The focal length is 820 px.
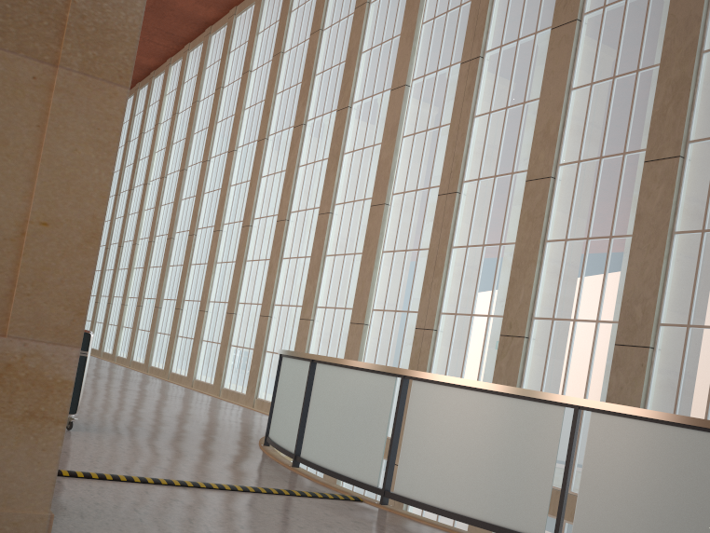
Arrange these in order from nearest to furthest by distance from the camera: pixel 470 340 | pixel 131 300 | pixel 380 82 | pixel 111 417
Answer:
pixel 111 417, pixel 470 340, pixel 380 82, pixel 131 300

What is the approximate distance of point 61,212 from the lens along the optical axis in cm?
626

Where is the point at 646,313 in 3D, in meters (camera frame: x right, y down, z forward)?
(5.26, 0.86, 15.04)

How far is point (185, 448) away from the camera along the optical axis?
12443 millimetres

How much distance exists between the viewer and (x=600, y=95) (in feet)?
57.5

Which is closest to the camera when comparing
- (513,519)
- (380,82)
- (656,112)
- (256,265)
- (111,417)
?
(513,519)

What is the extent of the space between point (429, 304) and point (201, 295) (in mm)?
16892

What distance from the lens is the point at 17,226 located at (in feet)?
20.1

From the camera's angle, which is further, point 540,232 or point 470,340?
point 470,340

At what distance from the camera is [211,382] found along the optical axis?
32.9 m

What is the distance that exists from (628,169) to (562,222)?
1.84m

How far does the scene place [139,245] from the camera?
46.4 meters

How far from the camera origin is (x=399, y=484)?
10.2 m

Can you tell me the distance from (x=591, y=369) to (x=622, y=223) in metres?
2.90

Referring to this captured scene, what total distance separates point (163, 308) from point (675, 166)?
97.0 ft

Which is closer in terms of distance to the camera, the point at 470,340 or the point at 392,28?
the point at 470,340

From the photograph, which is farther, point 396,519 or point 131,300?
point 131,300

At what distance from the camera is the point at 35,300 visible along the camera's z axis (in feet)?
20.2

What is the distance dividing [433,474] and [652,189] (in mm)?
8353

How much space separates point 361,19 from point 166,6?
16.8 m

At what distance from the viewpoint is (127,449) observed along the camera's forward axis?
37.0 feet

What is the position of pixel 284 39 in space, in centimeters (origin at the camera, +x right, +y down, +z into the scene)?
(-279, -893, 3330)

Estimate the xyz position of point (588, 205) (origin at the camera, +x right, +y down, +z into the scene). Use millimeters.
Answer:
(4762, -1232, 17119)
